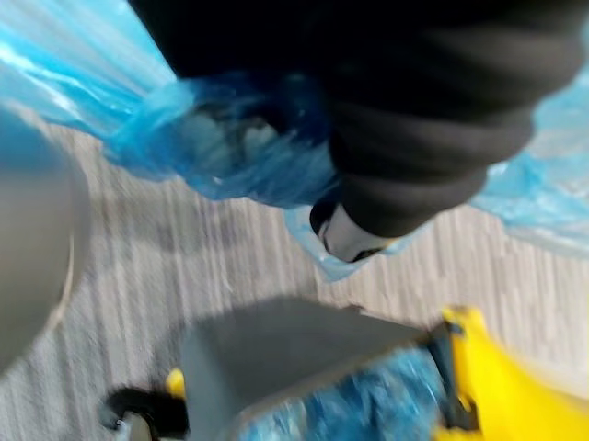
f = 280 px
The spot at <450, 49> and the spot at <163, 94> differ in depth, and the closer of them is the spot at <450, 49>.
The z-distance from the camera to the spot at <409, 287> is 857 mm.
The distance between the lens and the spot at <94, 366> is 449 mm.
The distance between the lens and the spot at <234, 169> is 95 mm.
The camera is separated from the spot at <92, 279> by 451 mm.
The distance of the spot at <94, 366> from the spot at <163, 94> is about 541 mm.
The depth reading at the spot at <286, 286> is 626 mm.
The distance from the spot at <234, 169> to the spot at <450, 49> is 70 mm.
